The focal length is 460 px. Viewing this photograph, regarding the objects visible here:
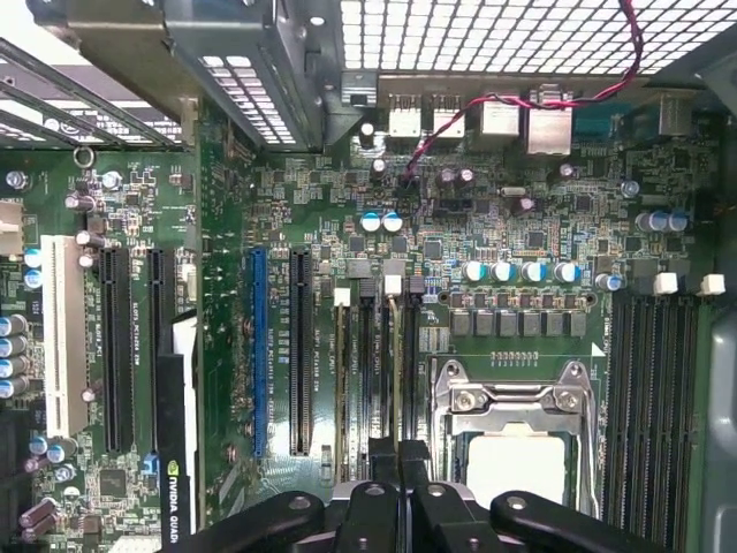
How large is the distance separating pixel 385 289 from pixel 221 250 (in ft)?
0.23

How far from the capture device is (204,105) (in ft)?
0.43

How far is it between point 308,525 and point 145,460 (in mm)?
133

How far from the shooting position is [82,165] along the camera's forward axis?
0.648 ft

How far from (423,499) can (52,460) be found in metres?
0.18

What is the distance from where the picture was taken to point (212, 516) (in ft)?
0.46

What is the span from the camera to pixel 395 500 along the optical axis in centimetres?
10.4

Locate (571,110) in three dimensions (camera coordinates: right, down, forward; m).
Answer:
(0.078, -0.066, 0.172)

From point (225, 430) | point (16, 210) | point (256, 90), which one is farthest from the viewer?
point (16, 210)

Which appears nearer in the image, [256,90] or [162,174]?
[256,90]

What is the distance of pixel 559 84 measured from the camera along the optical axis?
170mm

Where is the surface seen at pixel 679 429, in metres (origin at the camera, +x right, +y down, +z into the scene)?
(0.141, 0.066, 0.204)

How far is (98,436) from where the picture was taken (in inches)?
8.11

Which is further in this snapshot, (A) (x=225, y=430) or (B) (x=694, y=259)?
(B) (x=694, y=259)

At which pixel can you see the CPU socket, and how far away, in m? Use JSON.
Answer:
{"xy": [513, 427], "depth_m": 0.203}

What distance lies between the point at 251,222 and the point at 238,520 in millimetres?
130

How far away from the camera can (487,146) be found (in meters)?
0.19

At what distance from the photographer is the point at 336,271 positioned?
20.3 cm
